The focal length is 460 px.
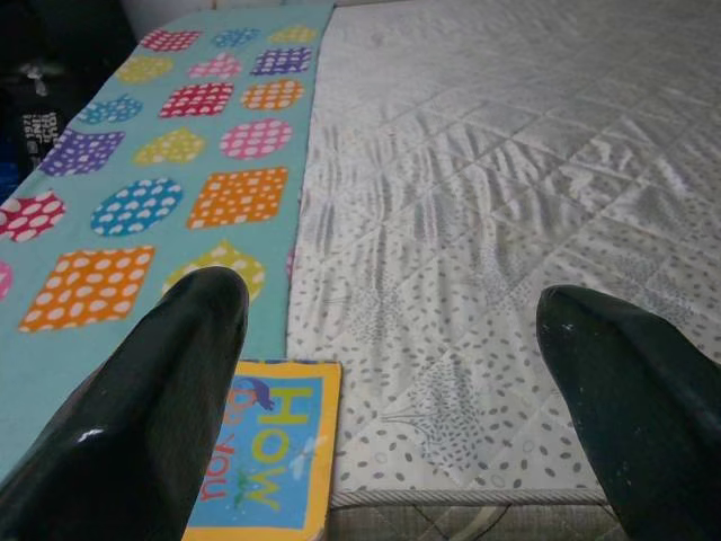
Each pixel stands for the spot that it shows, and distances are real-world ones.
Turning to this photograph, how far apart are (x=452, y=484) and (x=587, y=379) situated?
32.9 cm

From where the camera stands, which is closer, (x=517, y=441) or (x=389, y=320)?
(x=517, y=441)

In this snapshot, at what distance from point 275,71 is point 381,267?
2.195 feet

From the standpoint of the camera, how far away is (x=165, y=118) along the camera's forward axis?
2.916ft

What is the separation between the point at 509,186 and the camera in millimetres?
640

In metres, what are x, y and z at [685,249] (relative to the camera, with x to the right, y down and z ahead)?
(0.374, -0.026, 0.527)

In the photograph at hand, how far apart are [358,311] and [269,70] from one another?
0.735m

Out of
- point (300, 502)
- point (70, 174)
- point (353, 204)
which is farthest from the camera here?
point (70, 174)

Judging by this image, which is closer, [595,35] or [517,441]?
[517,441]

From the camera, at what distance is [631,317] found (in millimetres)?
74

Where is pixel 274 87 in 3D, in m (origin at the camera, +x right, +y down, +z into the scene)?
(-0.188, -0.385, 0.946)

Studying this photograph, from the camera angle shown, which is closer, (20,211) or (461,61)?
(20,211)

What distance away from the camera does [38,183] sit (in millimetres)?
758

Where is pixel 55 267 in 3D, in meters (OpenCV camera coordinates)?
(-0.414, -0.005, 0.606)

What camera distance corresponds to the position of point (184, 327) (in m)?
0.072

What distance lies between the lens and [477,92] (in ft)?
2.793

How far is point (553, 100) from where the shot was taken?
0.806 meters

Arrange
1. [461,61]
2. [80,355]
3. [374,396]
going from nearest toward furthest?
[374,396], [80,355], [461,61]

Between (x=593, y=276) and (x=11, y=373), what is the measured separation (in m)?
0.641

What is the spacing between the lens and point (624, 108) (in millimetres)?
767

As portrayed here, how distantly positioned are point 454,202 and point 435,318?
0.676ft

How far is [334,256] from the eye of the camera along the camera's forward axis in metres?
0.572
